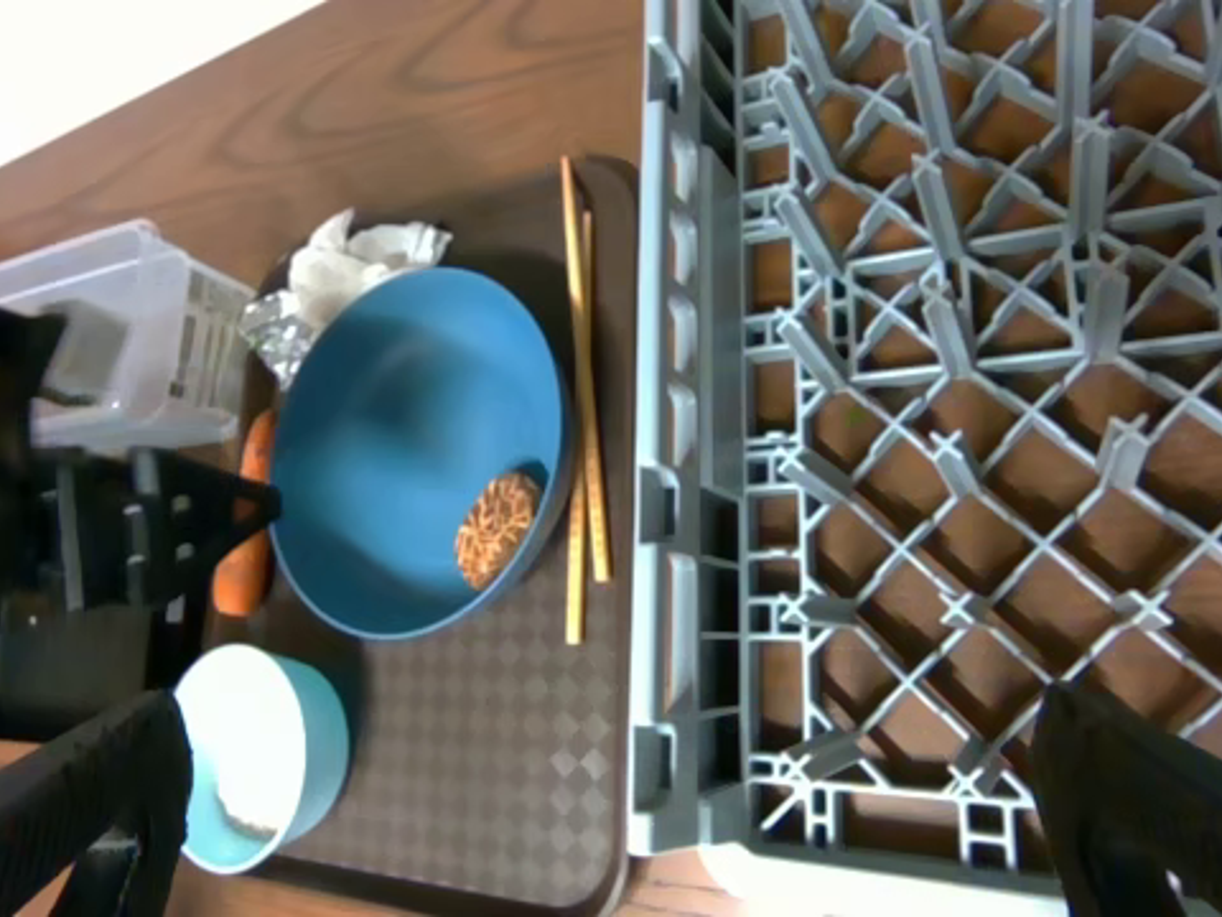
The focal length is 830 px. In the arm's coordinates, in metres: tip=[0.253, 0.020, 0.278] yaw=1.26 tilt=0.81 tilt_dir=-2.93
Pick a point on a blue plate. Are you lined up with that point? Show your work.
Blue plate: at (426, 408)
Going straight down, the gripper lands at: (937, 695)
Gap right in the picture ~ -0.279 m
Gap up in the picture ~ 0.159 m
Picture right, in the arm's axes = (cos(yaw), sin(yaw)) = (cos(1.26), sin(1.26)) = (0.306, 0.952)
Picture up, in the arm's axes = (-sin(yaw), cos(yaw)) = (-0.952, 0.306)
Move = gap right * picture right + gap up * picture up = -0.279 * (0.306, 0.952) + 0.159 * (-0.952, 0.306) = (-0.237, -0.217) m
Goal = tip + move = (0.253, 0.020) + (-0.237, -0.217) = (0.016, -0.197) m
Distance to move = sqrt((-0.237)**2 + (-0.217)**2) = 0.321 m
Lined up (within 0.02 m)? 0.321 >= 0.02, so no
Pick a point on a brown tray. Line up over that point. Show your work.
Brown tray: at (477, 824)
Going straight down, the gripper lands at: (937, 695)
Gap right in the picture ~ -0.233 m
Gap up in the picture ~ -0.071 m
Picture right, in the arm's axes = (cos(yaw), sin(yaw)) = (cos(1.26), sin(1.26)) = (0.306, 0.952)
Picture up, in the arm's axes = (-sin(yaw), cos(yaw)) = (-0.952, 0.306)
Move = gap right * picture right + gap up * picture up = -0.233 * (0.306, 0.952) + (-0.071) * (-0.952, 0.306) = (-0.004, -0.244) m
Goal = tip + move = (0.253, 0.020) + (-0.004, -0.244) = (0.249, -0.224) m
Distance to move = sqrt((-0.004)**2 + (-0.244)**2) = 0.244 m
Lined up before moving (within 0.02 m)? 0.244 >= 0.02, so no
